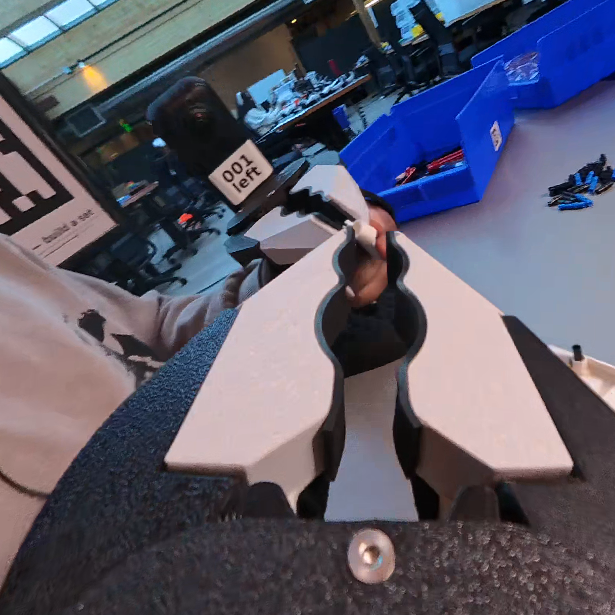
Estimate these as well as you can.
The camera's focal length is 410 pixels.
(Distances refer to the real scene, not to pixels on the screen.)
straight-line distance pixel x=258, y=133 to pixel x=20, y=349:
425cm
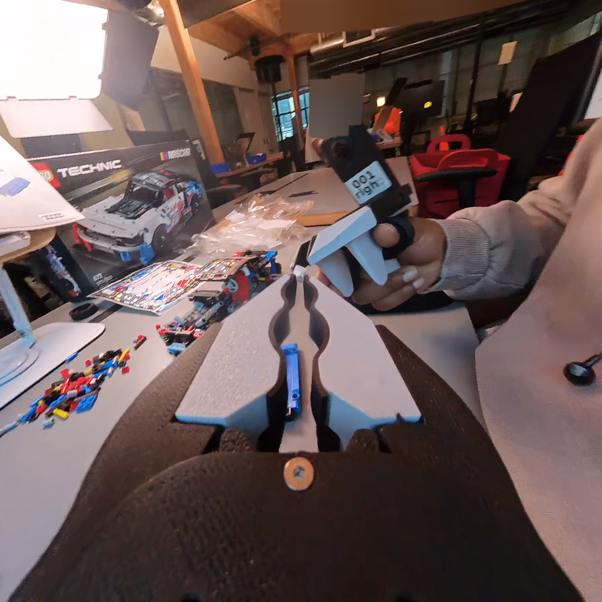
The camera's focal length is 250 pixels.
straight-line distance pixel x=152, y=201 to pixel x=81, y=180:
14cm
